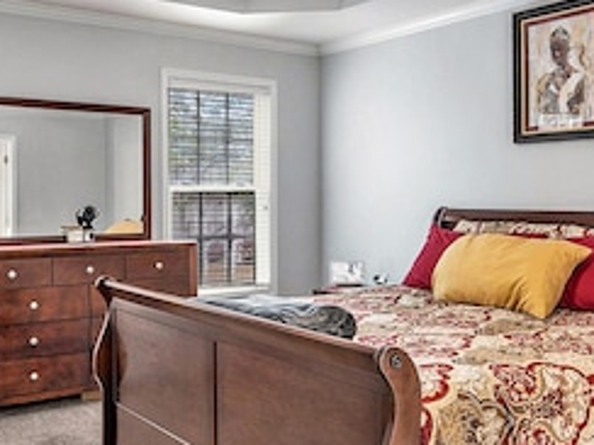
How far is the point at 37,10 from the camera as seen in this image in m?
4.57

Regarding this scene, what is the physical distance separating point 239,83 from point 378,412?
3.81 metres

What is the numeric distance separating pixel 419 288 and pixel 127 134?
209 centimetres

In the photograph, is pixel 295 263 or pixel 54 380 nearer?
pixel 54 380

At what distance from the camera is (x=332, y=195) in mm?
5748

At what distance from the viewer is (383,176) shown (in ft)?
17.3

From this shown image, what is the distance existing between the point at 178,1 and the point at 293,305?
245cm

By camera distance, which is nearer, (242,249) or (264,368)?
(264,368)

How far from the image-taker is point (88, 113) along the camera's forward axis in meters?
4.78

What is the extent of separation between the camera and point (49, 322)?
4.27m

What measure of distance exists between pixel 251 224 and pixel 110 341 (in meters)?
2.27

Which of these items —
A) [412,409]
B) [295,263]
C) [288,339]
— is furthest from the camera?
[295,263]

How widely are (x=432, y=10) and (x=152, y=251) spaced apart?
218cm

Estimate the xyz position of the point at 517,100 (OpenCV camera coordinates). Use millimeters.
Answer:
(1217, -672, 4239)

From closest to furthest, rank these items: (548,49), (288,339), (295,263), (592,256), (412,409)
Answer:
1. (412,409)
2. (288,339)
3. (592,256)
4. (548,49)
5. (295,263)

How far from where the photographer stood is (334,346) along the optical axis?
6.68 feet

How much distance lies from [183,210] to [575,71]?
2.66 meters

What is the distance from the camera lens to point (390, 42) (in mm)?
5177

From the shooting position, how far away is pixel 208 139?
5354 mm

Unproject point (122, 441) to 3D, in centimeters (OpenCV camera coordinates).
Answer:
(-72, 92, 335)

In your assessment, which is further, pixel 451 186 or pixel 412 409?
pixel 451 186

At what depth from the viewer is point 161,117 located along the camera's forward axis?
509 centimetres

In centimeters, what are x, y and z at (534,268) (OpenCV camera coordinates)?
(104, 20, 336)
